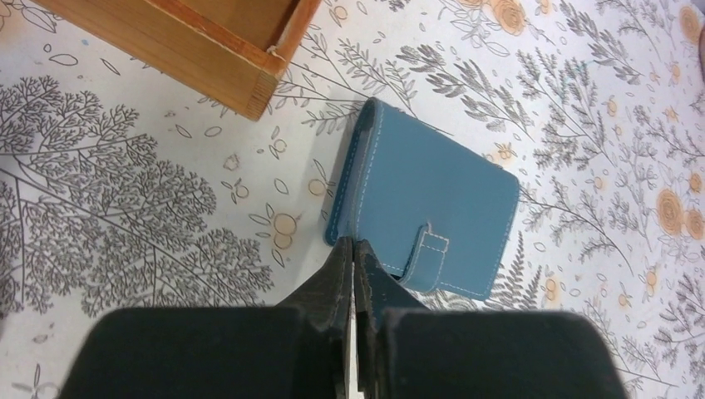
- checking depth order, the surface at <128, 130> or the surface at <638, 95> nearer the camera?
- the surface at <128, 130>
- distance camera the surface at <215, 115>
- around 6.3 inches
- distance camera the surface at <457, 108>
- around 8.6 inches
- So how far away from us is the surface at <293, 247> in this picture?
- around 6.6 inches
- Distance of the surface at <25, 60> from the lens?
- around 5.3 inches
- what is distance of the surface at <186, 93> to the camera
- around 6.2 inches
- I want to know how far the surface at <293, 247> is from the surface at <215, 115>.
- around 2.7 inches
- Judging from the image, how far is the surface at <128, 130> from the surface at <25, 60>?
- around 1.6 inches
